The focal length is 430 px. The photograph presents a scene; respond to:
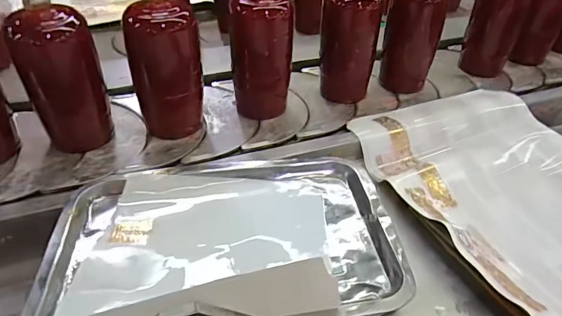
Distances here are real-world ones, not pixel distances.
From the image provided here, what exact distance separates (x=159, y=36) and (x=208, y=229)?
23.0cm

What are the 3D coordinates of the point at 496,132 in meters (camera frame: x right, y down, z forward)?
(0.318, -0.038, 0.613)

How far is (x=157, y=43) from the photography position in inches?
19.43

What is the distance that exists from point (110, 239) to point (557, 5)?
31.85 inches

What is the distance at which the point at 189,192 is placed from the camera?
0.46 meters

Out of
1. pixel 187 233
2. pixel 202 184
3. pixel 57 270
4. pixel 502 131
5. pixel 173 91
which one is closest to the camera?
pixel 57 270

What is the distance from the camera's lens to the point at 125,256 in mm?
391

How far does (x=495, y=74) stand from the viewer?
0.74 metres

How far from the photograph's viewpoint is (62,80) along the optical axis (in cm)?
49.0

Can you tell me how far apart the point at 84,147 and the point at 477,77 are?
641 mm

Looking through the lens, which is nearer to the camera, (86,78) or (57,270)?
(57,270)

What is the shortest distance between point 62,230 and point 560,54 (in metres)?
0.92

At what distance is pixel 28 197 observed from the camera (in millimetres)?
477

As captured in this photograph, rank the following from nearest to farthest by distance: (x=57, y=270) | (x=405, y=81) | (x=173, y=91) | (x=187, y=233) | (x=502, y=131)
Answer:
1. (x=57, y=270)
2. (x=187, y=233)
3. (x=173, y=91)
4. (x=502, y=131)
5. (x=405, y=81)

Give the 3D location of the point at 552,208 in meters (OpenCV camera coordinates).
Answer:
(0.330, 0.061, 0.504)

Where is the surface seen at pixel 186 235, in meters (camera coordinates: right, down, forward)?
(-0.089, 0.073, 0.414)

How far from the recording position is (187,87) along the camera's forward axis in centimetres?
54.5

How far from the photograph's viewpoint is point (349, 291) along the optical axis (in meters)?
0.36

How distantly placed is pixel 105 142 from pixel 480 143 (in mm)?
512

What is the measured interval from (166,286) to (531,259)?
36.7cm

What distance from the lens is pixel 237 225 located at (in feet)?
1.40

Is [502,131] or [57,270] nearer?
[57,270]

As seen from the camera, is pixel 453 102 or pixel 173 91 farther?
pixel 453 102
